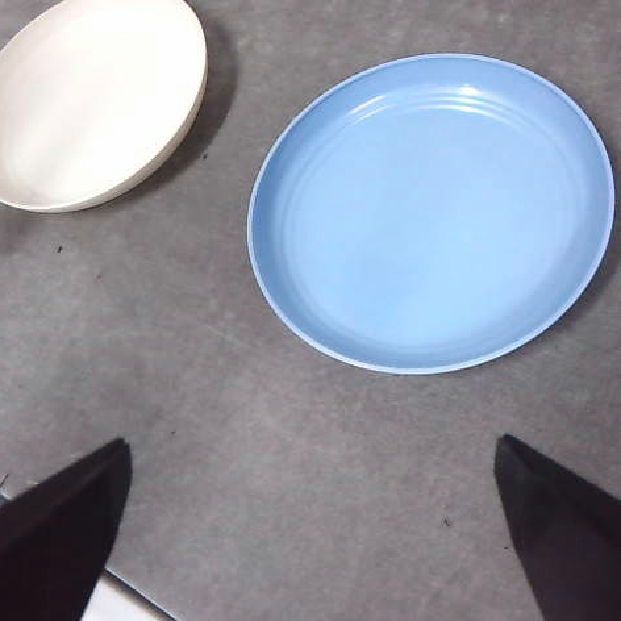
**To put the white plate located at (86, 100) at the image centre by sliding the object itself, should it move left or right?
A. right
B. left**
A

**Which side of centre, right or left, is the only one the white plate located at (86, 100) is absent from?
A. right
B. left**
A

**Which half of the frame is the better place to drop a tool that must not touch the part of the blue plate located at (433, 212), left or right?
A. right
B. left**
B

